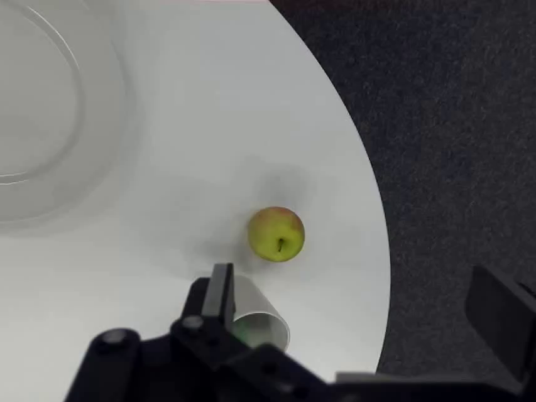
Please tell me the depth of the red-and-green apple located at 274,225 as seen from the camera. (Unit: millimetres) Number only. 503
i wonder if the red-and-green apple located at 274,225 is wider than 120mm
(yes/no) no
